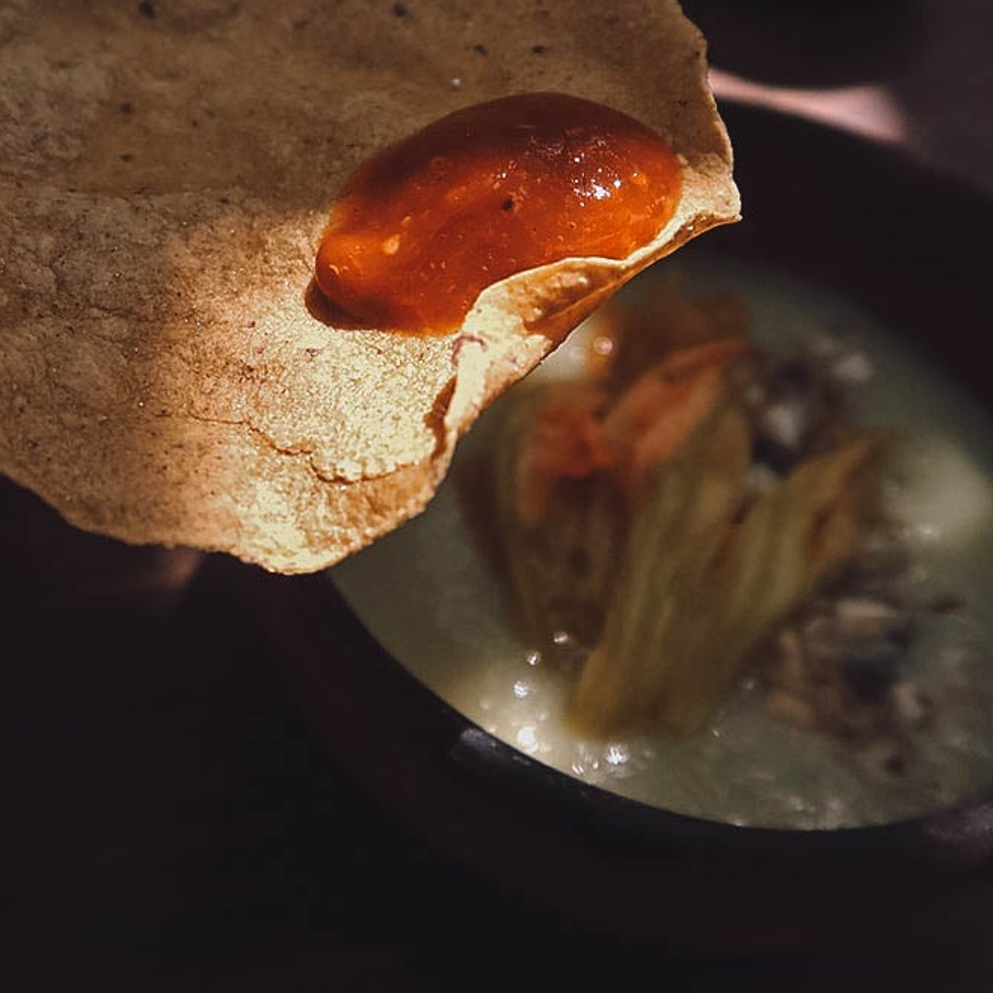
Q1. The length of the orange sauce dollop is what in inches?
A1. Roughly 1.6 inches.

